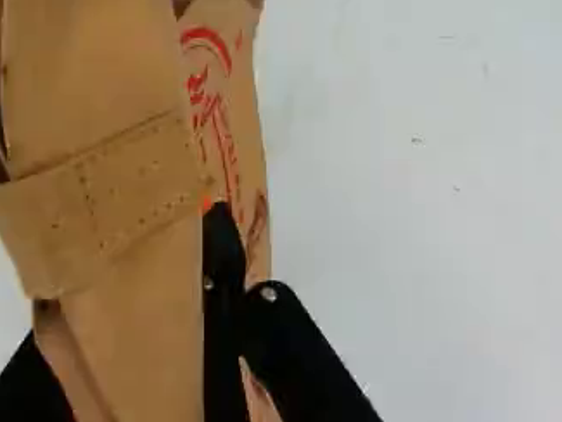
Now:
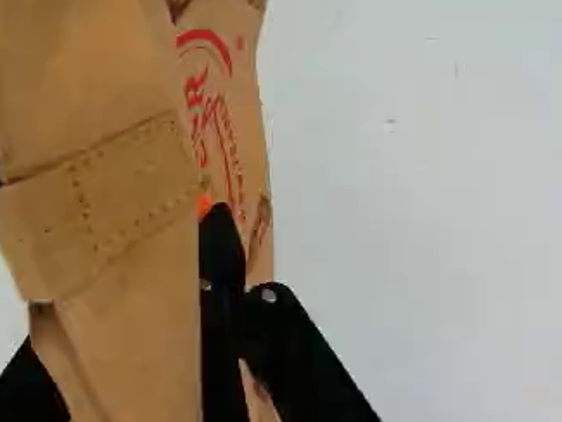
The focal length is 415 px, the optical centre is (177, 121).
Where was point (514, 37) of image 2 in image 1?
[547, 25]
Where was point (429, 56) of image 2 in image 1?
[453, 55]
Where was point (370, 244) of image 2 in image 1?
[405, 295]
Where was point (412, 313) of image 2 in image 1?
[461, 374]
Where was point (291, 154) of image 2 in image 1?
[298, 192]
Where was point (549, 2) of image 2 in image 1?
out of view
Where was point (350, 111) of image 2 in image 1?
[365, 132]
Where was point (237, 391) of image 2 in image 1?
on the gripper
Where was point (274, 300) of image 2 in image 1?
on the gripper
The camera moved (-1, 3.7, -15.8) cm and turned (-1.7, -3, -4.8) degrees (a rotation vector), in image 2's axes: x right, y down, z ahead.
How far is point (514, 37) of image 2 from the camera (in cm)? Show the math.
Match in image 1: (547, 25)
Lens distortion: too large to triangulate
Depth by eye ≈ 72.1 cm
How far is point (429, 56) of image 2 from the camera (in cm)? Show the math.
Match in image 1: (453, 55)
Lens distortion: small
Without the rotation = (453, 55) rotated by (1.7, 3, 4.8) degrees = (492, 65)
Disparity in x = 492 − 429 = 63 px
Pixels from centre = 492 − 177 = 315 px
Depth = (focal length × move right − pixels from centre × move ahead) / disparity = (415 × (-1) − 315 × (-15.8)) / 63 = (-415 − (-4977)) / 63 = 4562 / 63 = 72.4 cm
